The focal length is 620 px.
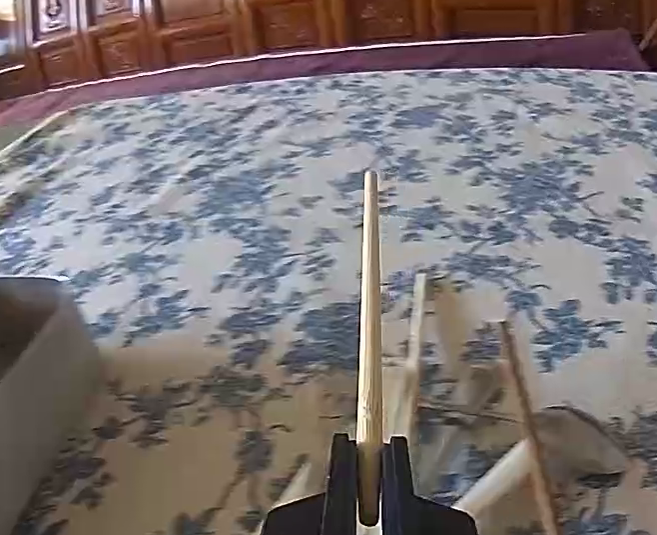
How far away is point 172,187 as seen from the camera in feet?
1.70

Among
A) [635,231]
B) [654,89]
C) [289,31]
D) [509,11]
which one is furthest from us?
[289,31]

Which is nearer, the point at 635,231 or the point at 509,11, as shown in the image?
the point at 635,231

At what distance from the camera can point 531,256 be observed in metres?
0.35

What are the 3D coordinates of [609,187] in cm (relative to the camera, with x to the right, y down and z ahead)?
(19.7, -5.9, 40.1)

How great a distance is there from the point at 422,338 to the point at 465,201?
0.14 meters

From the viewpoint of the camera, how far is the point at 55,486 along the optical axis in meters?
0.26

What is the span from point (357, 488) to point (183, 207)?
1.303 feet

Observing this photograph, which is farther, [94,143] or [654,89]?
[94,143]

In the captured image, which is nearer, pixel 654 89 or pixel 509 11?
pixel 654 89

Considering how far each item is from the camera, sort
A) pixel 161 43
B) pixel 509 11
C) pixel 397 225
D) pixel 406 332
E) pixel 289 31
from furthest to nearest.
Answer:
pixel 161 43 → pixel 289 31 → pixel 509 11 → pixel 397 225 → pixel 406 332

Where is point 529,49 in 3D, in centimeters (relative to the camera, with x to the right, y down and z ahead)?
(37.2, -41.6, 106.8)

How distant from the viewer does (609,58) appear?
0.96 meters

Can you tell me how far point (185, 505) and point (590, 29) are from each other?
1.22 metres

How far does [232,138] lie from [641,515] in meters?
0.50

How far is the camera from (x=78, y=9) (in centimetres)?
148.4

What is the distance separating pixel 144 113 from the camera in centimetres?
72.6

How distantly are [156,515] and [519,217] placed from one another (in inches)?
11.01

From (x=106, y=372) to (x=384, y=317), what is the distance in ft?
0.52

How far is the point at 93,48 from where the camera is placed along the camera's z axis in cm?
151.0

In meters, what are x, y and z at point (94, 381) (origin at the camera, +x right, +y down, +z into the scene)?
(-0.127, 0.060, 0.311)

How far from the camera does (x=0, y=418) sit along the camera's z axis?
0.786ft

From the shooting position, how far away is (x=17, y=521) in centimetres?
24.3
